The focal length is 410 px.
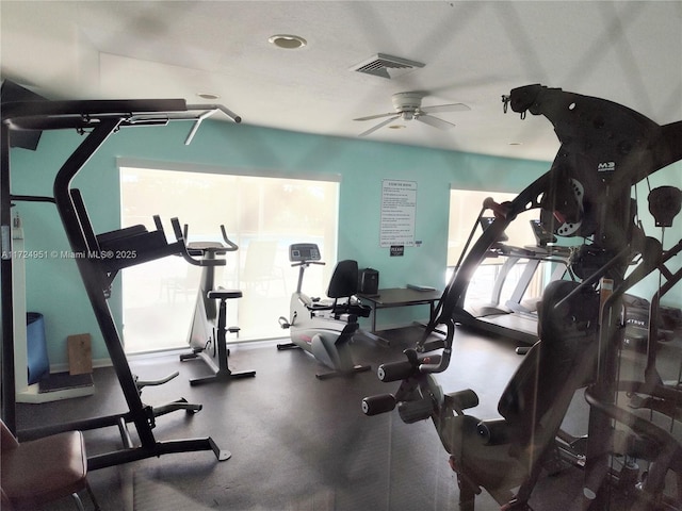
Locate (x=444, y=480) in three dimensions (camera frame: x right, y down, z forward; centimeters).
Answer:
(56, 121, 223)

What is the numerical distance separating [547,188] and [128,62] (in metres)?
2.32

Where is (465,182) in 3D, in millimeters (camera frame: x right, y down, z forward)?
(1689, -993, 5637)

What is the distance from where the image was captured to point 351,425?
277 centimetres

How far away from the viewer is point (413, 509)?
200 centimetres

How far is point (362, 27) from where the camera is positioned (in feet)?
6.06

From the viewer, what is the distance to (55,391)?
3.03m

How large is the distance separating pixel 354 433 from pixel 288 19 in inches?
92.9

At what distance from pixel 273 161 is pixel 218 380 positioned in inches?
87.7

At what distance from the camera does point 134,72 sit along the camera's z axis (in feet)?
8.38

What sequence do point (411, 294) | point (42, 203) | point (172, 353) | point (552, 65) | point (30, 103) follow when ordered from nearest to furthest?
point (30, 103) < point (552, 65) < point (42, 203) < point (172, 353) < point (411, 294)

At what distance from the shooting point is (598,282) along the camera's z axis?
146 centimetres

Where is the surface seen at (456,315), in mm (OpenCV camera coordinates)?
(437, 227, 1564)

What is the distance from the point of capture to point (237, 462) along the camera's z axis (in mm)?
2320

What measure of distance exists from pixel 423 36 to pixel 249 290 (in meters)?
3.21

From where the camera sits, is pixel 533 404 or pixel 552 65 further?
pixel 552 65

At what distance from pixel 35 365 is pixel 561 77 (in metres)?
4.20

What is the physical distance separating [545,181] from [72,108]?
2052mm

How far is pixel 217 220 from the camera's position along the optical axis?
167 inches

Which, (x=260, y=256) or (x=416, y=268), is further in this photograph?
(x=416, y=268)

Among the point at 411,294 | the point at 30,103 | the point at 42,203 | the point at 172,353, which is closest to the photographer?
the point at 30,103

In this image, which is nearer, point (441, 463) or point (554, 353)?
point (554, 353)

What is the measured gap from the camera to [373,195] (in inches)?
195
